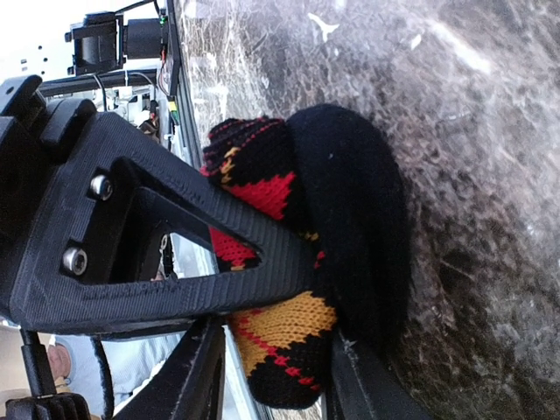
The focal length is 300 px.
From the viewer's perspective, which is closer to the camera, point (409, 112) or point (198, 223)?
point (409, 112)

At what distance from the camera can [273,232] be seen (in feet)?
0.270

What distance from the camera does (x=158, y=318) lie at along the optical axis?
0.064 m

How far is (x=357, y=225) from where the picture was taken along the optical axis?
6.6 centimetres

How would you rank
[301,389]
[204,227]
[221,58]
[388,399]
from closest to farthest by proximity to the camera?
1. [388,399]
2. [301,389]
3. [204,227]
4. [221,58]

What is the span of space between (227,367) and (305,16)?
306 millimetres

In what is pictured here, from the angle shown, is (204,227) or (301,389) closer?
(301,389)

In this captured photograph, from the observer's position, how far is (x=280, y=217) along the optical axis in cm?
8.4

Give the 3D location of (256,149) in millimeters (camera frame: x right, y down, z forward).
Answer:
(-4, -16, 78)

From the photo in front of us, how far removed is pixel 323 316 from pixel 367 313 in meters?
0.011

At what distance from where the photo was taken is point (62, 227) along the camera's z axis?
0.206 ft

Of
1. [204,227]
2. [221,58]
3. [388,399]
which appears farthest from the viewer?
[221,58]

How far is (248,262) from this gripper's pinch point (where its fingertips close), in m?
0.017

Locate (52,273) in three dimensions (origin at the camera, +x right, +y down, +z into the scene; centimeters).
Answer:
(-5.2, 1.5, 5.7)

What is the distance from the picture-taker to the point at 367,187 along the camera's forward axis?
6.5 centimetres

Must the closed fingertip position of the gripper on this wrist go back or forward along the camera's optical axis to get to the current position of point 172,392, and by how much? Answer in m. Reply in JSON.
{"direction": "back", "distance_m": 0.037}

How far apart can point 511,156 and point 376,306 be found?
0.046 meters

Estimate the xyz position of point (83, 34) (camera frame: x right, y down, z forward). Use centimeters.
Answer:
(-23.3, -21.9, 27.8)

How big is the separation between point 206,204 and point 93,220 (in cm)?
3.2

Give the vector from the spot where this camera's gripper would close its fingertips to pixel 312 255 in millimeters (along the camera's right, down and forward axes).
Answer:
(10, -17, 1)

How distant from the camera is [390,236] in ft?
0.207

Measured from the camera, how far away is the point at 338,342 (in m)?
0.061

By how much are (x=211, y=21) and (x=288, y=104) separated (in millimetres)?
136

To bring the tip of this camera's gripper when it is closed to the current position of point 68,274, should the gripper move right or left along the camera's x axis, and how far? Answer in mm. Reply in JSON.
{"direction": "left", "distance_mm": 51}

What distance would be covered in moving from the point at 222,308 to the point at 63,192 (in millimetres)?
51

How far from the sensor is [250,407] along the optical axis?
0.226 meters

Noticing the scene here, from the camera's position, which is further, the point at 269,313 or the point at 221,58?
the point at 221,58
